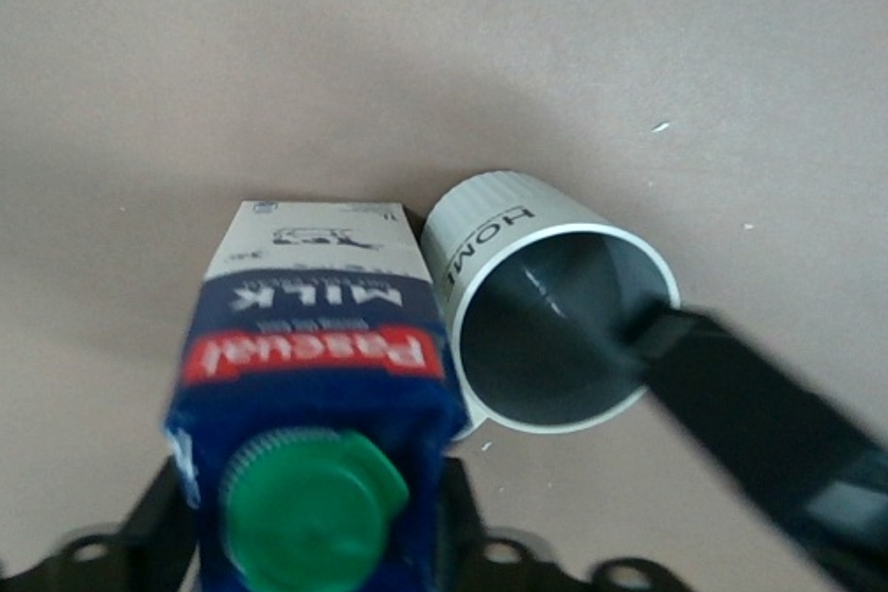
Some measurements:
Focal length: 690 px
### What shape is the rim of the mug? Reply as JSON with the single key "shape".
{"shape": "circle"}

### I'm the arm. In my wrist camera, how far is the milk at pixel <310, 358> above or below where I'm pointing? Round it.
The milk at pixel <310, 358> is 4cm up.

### How much does the wrist need to advance for the fingertips to be even with the cup at pixel <547, 307>? Round it.
Approximately 12cm.

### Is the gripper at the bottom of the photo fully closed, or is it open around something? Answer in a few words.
Open around something

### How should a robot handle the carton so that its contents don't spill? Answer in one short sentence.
Keep it upright and grip its sides gently without crushing it.

### The cup at pixel <547, 307> — how much sideways and how much up or down to line up? Round it.
Jog 9cm to the right and 3cm up.

